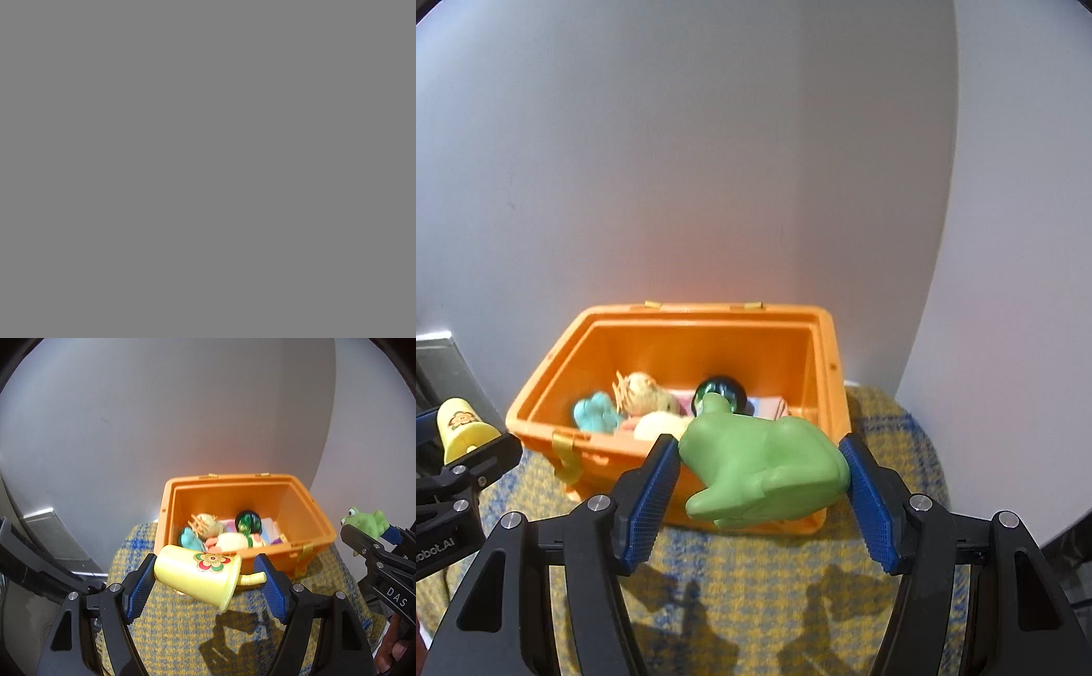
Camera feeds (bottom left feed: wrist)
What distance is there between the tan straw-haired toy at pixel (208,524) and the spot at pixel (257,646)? Roughly 25.8 centimeters.
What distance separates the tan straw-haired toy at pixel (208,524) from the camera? I'd estimate 32.2 centimeters.
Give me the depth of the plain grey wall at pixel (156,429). Maybe 28.8 centimeters.
